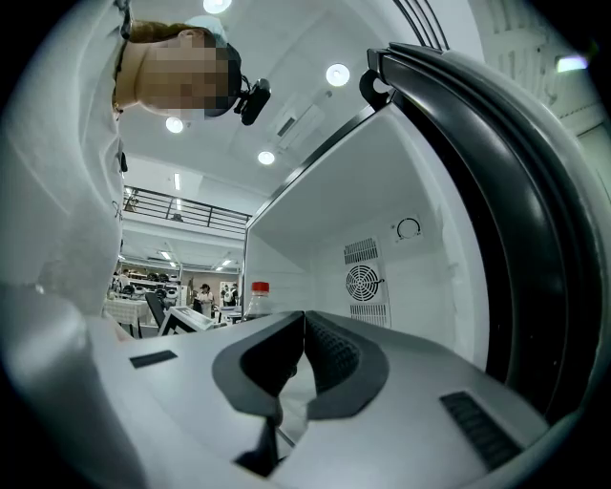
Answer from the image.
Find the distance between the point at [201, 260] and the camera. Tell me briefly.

About 4.54 m.

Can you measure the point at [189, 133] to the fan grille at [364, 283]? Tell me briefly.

4.84 m

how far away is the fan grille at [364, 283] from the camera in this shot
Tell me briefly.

Maybe 0.31 m.

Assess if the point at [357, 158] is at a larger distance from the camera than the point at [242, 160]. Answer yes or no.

no

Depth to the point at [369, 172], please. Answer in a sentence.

It's roughly 0.18 m from the lens.

